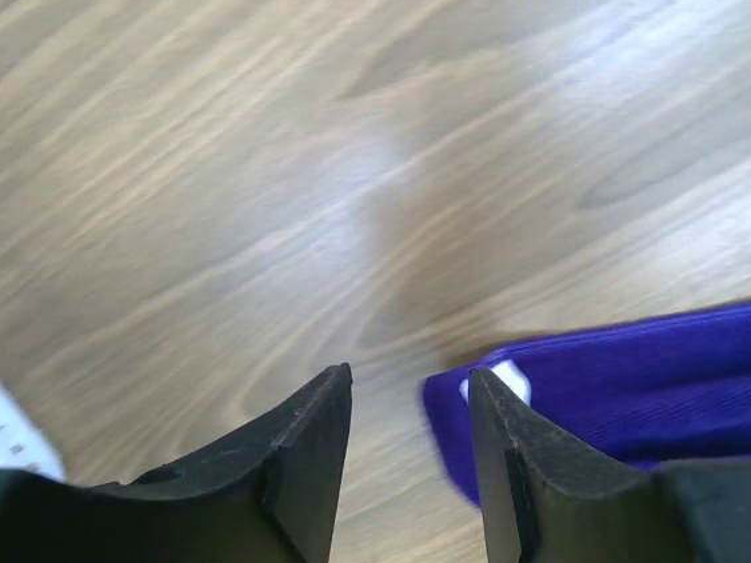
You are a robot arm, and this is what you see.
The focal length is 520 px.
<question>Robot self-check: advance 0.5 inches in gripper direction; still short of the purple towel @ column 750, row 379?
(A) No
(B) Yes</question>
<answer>B</answer>
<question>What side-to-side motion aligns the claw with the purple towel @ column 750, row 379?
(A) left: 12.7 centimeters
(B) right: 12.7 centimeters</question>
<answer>B</answer>
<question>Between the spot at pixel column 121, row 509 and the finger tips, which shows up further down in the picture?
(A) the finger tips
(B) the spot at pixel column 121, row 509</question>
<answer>B</answer>
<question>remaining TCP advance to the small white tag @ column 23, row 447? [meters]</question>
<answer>0.011 meters</answer>
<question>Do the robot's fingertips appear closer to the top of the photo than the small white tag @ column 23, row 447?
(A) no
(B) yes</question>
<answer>B</answer>
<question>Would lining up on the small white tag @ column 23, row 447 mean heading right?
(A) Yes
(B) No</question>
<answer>B</answer>
